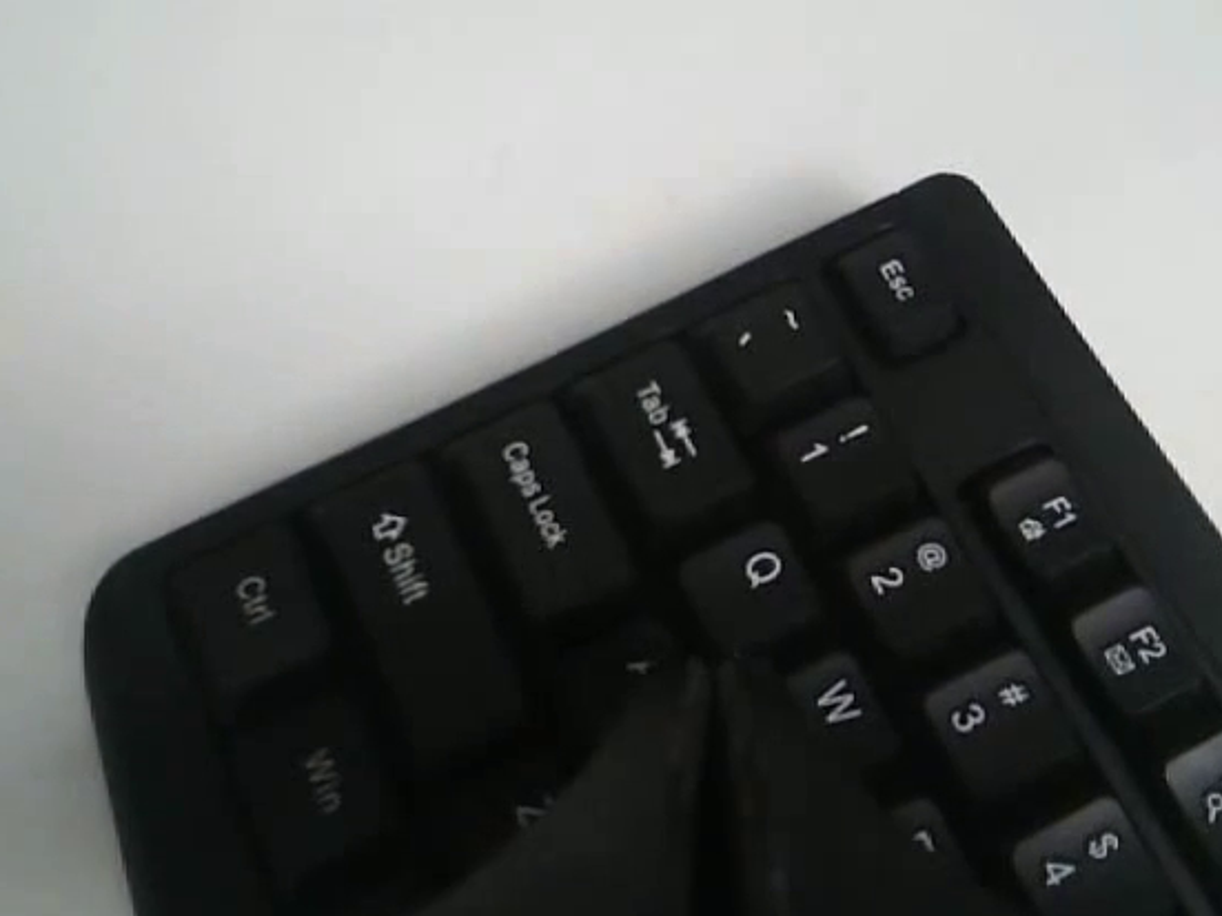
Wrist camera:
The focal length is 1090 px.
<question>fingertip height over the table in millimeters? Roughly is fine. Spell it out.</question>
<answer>Twenty-eight millimetres.</answer>
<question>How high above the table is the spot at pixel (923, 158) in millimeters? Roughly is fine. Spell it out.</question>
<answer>Zero millimetres.</answer>
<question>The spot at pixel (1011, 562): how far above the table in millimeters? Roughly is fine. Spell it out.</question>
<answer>Nineteen millimetres.</answer>
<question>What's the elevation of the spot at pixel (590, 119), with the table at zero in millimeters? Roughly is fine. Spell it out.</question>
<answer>Zero millimetres.</answer>
